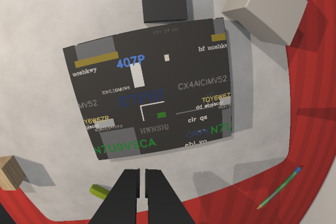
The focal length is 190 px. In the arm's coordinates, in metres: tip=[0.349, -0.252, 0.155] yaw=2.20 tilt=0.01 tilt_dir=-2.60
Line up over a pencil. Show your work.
Pencil: pixel (280, 187)
Where the gripper would land: (143, 110)
Error right in the picture ≈ 0.265 m
Error up in the picture ≈ -0.177 m
Picture right, in the arm's axes = (cos(yaw), sin(yaw)) = (cos(2.20), sin(2.20)) = (-0.589, 0.808)
Picture up, in the arm's axes = (-sin(yaw), cos(yaw)) = (-0.808, -0.589)
Move = error right * picture right + error up * picture up = 0.265 * (-0.589, 0.808) + (-0.177) * (-0.808, -0.589) = (-0.013, 0.318) m
Goal = tip + move = (0.349, -0.252) + (-0.013, 0.318) = (0.336, 0.066) m
Length of the move = sqrt((-0.013)^2 + 0.318^2) = 0.318 m
Lined up to begin with (within 0.02 m)? 0.318 >= 0.02, so no
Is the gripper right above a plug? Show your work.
Plug: pixel (98, 191)
Where the gripper would land: (143, 110)
Error right in the picture ≈ -0.064 m
Error up in the picture ≈ -0.138 m
Picture right, in the arm's axes = (cos(yaw), sin(yaw)) = (cos(2.20), sin(2.20)) = (-0.589, 0.808)
Picture up, in the arm's axes = (-sin(yaw), cos(yaw)) = (-0.808, -0.589)
Move = error right * picture right + error up * picture up = -0.064 * (-0.589, 0.808) + (-0.138) * (-0.808, -0.589) = (0.149, 0.030) m
Goal = tip + move = (0.349, -0.252) + (0.149, 0.030) = (0.498, -0.222) m
Length of the move = sqrt(0.149^2 + 0.030^2) = 0.152 m
Lined up (within 0.02 m)? 0.152 >= 0.02, so no
